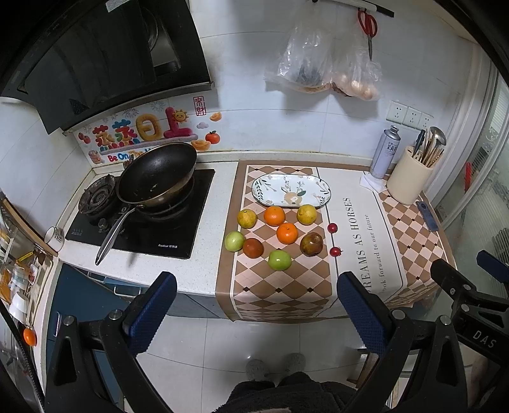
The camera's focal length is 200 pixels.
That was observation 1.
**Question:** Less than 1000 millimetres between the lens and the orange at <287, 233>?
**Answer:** Yep.

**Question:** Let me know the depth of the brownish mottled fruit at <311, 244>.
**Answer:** 494 millimetres.

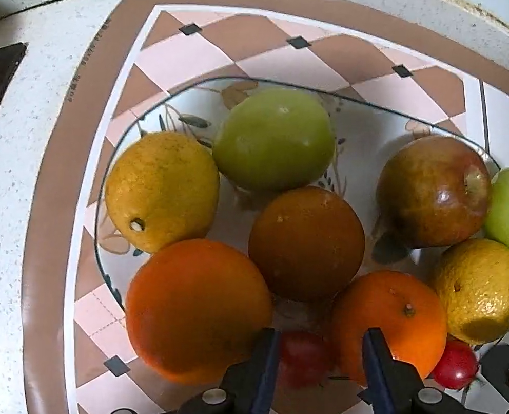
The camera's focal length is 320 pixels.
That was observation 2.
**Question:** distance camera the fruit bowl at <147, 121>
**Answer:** 168 millimetres.

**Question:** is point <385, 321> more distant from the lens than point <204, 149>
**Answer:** Nope.

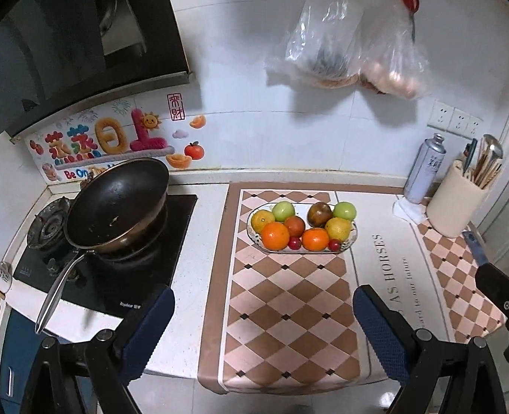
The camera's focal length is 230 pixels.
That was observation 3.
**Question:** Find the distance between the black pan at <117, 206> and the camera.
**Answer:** 566 millimetres.

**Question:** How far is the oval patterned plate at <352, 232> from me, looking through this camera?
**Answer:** 530 millimetres.

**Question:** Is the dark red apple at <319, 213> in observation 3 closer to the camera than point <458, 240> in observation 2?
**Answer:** Nope.

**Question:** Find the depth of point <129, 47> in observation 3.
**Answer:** 353 millimetres.

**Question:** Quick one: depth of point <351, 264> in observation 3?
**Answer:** 489 millimetres.

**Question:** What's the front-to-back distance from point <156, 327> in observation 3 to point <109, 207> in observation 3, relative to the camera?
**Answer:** 472 millimetres.

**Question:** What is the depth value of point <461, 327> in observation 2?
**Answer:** 126 millimetres.

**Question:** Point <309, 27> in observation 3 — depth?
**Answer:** 307 millimetres.

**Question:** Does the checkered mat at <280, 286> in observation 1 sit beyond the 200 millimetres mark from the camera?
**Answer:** Yep.

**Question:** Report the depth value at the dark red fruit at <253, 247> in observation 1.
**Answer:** 508 millimetres.

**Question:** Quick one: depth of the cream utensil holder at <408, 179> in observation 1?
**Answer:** 551 millimetres.

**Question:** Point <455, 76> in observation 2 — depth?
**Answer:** 214 millimetres.

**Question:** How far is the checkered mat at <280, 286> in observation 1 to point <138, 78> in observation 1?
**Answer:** 663 millimetres.

